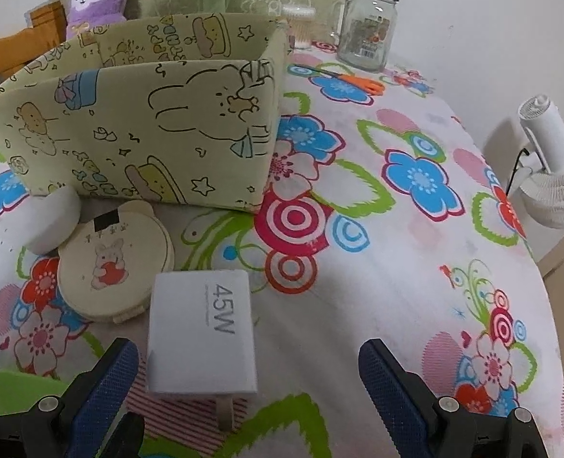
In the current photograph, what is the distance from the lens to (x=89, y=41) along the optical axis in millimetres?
201

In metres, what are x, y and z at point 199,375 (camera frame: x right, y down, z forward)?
(-0.031, 0.056, 0.101)

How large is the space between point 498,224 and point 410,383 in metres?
0.221

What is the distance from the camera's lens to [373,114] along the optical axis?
301 mm

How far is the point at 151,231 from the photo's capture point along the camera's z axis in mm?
161

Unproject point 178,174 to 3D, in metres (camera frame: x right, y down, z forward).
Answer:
(-0.057, -0.032, 0.158)

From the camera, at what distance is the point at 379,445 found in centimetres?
11.0

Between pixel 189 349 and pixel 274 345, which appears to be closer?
pixel 189 349

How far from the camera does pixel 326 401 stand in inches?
4.81

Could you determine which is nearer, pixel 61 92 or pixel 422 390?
pixel 422 390

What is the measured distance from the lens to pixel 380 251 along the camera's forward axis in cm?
18.1

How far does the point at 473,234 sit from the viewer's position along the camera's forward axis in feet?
0.676

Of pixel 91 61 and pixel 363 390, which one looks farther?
pixel 91 61

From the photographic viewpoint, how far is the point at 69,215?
0.149m

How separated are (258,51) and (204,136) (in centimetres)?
14.4

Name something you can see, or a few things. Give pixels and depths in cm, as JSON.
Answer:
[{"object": "fabric box", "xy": [135, 124], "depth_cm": 13.1}, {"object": "table", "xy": [395, 268], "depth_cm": 17.5}, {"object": "white charger", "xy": [202, 331], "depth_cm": 11.3}]

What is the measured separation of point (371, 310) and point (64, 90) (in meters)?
0.202

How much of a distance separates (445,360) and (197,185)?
176 millimetres
